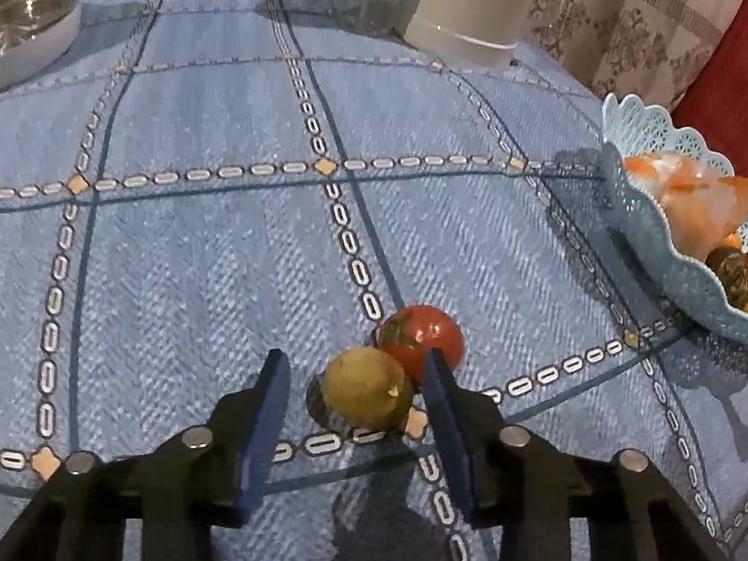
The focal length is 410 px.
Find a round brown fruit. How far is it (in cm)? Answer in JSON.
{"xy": [368, 390], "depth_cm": 11.2}
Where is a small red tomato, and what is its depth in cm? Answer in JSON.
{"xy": [417, 330], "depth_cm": 13.1}
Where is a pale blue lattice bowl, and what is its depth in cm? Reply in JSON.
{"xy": [633, 127], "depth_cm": 25.5}
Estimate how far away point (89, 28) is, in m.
0.28
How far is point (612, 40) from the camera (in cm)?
58.3
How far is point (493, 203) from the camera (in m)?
0.21
